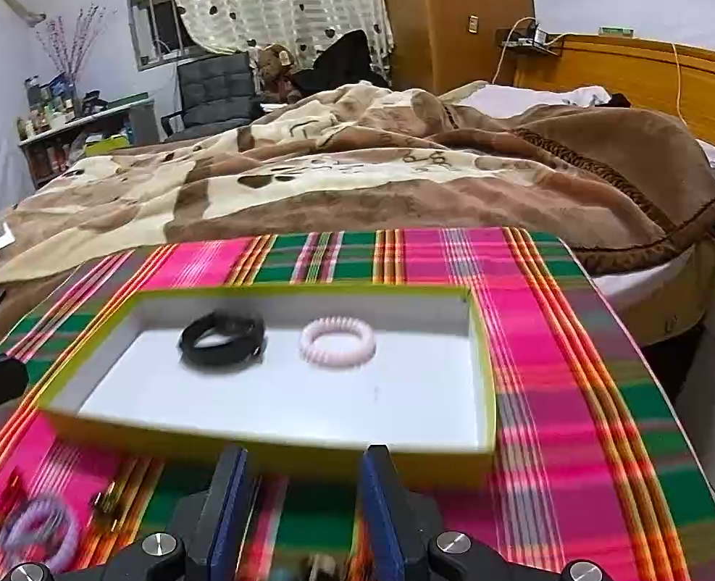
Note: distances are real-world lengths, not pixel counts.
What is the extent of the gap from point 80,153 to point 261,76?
1.130 meters

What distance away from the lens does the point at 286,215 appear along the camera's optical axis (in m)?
0.747

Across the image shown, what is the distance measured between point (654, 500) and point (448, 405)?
0.463 feet

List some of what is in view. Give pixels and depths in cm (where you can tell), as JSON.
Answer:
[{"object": "black rubbery wristband", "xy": [222, 336]}, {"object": "shallow yellow-rimmed cardboard tray", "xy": [479, 354], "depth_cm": 27.3}, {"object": "ribbed pink coil bracelet", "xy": [338, 340]}]

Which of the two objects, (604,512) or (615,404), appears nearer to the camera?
(604,512)

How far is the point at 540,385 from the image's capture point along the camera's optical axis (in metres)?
0.273

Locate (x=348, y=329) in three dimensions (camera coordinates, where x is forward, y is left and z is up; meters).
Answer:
(0.330, 0.006, -0.029)

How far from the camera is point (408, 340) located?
0.320 metres

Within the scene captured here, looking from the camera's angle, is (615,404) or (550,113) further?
(550,113)

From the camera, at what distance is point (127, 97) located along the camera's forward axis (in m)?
2.348

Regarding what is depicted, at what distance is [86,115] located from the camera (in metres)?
2.148

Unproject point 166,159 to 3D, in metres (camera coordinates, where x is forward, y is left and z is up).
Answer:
(1.324, 0.606, 0.447)

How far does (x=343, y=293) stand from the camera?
13.23 inches

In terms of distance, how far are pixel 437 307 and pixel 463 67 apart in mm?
1930

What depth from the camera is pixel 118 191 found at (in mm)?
992

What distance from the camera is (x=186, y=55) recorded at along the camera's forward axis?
2.344 meters

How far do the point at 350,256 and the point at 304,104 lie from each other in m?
1.210

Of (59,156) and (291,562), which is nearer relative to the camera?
(291,562)
